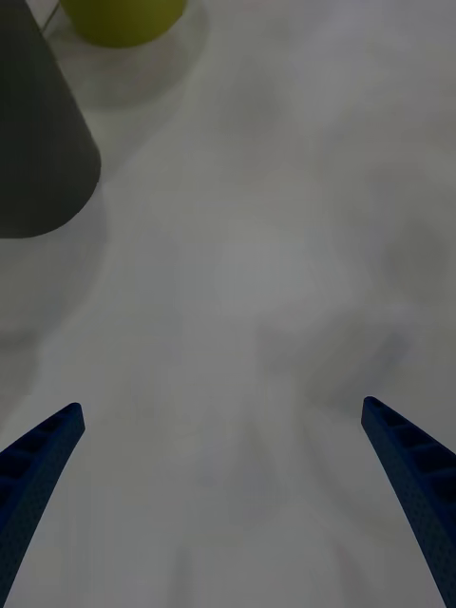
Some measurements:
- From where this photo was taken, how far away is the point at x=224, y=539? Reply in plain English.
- I'd estimate 287 millimetres.
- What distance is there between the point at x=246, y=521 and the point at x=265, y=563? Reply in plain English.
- Somewhere around 32 millimetres.
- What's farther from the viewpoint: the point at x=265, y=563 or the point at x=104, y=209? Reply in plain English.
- The point at x=104, y=209 is deeper.
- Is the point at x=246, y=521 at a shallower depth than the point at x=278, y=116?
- yes
